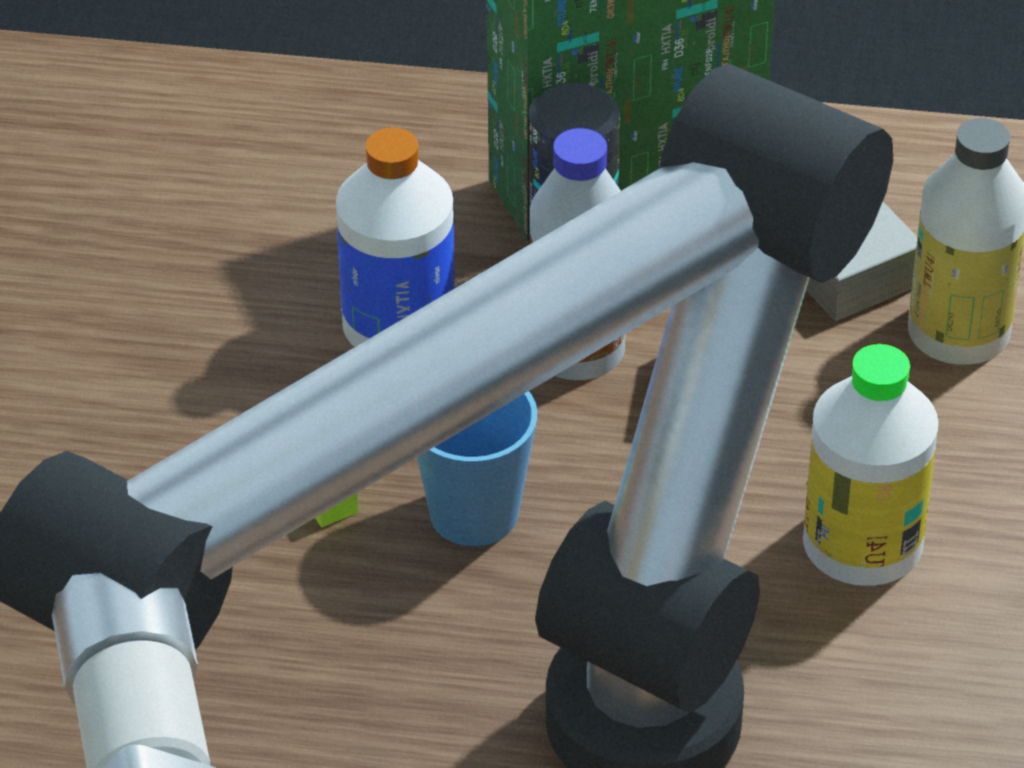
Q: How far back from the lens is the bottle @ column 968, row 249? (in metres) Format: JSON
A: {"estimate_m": 1.95}
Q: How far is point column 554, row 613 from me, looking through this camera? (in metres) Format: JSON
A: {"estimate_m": 1.74}
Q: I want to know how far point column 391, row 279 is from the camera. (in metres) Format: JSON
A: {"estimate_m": 1.97}
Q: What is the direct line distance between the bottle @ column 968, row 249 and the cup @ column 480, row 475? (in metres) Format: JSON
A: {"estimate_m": 0.32}
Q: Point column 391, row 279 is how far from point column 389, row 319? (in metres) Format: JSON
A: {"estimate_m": 0.03}
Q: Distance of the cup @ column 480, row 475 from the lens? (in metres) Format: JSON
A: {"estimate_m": 1.86}
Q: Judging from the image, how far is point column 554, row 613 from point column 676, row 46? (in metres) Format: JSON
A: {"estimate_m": 0.44}
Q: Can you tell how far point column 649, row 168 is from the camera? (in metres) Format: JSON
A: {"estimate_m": 2.09}
